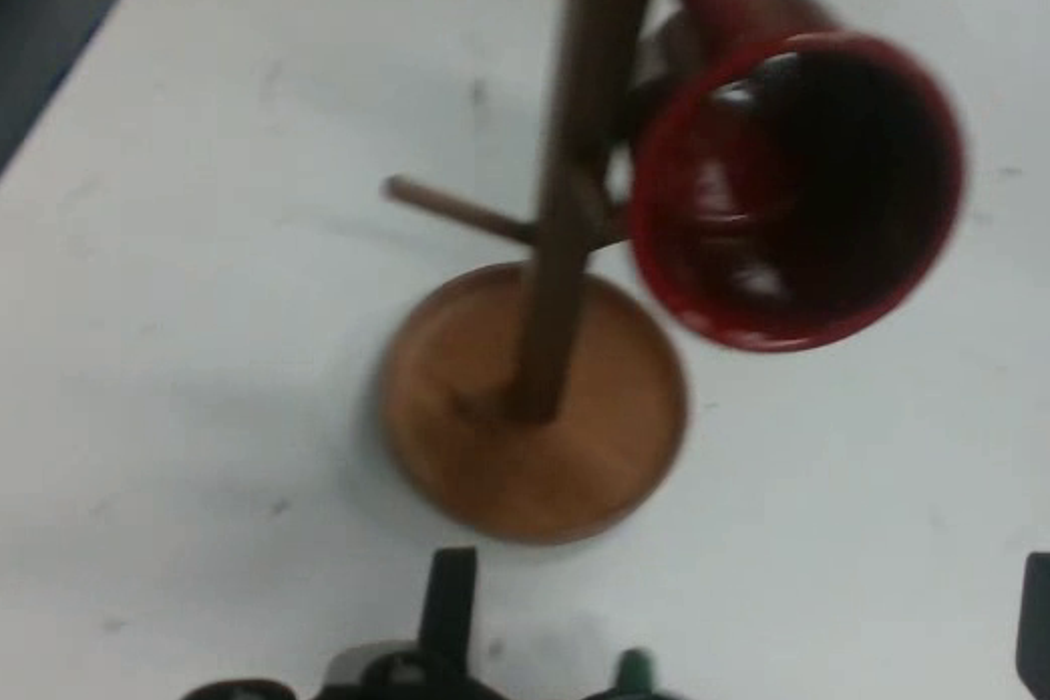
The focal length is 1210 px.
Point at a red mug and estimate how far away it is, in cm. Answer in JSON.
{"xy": [801, 167], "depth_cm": 43.7}
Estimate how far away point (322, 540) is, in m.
0.55
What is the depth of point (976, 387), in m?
0.62
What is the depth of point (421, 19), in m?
0.72
